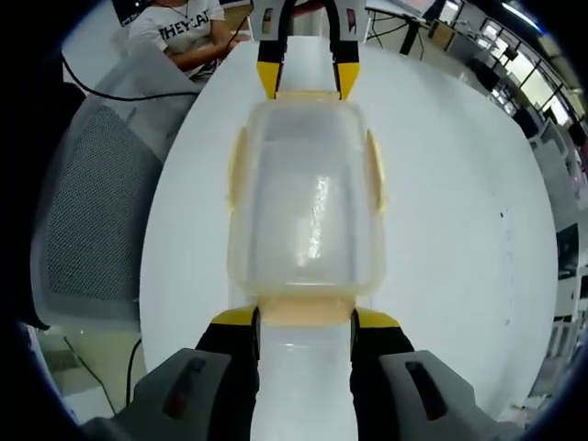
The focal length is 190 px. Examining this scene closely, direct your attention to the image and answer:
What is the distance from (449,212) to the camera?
218 millimetres

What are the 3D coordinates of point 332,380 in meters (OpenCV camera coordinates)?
(0.034, 0.175, 0.163)

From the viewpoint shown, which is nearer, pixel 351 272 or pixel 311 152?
pixel 351 272

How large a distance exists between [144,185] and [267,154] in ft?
0.701

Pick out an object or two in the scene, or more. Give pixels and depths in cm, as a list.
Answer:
- end latches [305,313]: 11.6 cm

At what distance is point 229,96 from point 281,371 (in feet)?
1.336

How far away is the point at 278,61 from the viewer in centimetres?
12.6

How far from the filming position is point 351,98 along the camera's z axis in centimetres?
26.7

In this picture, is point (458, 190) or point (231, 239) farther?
point (458, 190)

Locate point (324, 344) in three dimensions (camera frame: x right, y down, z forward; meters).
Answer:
(0.024, 0.126, 0.176)

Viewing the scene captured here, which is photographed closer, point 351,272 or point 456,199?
point 351,272

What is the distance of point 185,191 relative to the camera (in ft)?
0.718

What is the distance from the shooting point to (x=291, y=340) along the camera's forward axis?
0.177m

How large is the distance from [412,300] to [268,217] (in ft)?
0.617

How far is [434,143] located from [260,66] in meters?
0.284

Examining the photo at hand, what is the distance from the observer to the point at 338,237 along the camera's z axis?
0.184 m

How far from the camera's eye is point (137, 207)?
0.221 meters

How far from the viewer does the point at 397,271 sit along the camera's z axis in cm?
19.7
